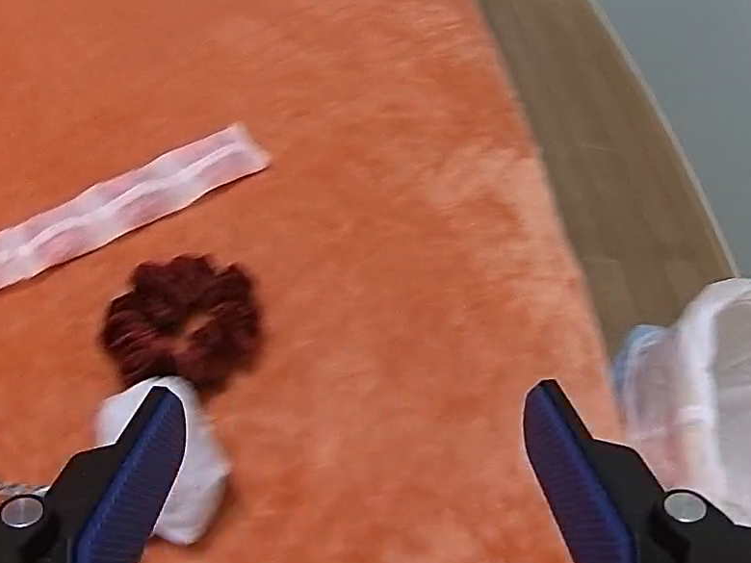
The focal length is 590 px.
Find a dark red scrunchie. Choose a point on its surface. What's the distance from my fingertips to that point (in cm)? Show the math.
Where the fingertips would meet: at (348, 387), depth ≈ 13.1 cm
Dark red scrunchie: at (191, 321), depth ≈ 29.7 cm
Forward = object depth − fingertip depth = 29.7 − 13.1 = 16.6 cm
Right of the fingertips ≈ -8.2 cm
Down from the fingertips ≈ 1.1 cm
Distance = √(forward² + right² + down²) = √(16.6² + (-8.2)² + 1.1²) = 18.5 cm
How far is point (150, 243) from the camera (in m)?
0.330
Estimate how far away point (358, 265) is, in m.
0.354
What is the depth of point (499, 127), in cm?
46.5
